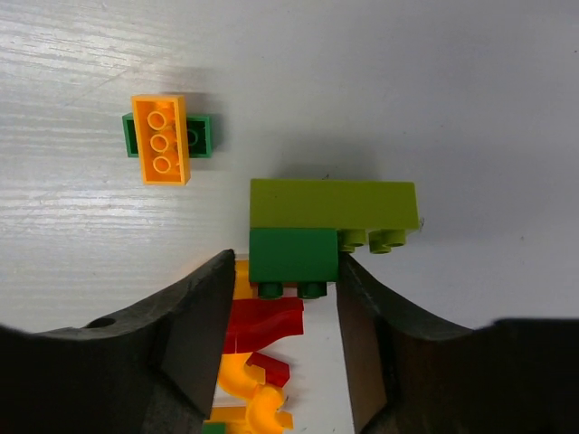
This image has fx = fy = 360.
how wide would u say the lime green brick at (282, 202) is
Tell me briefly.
The lime green brick at (282, 202): about 0.7 inches.
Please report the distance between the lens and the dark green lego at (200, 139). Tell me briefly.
Depth: 5.5 inches.
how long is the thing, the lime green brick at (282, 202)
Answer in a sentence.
It's 2.5 inches long.
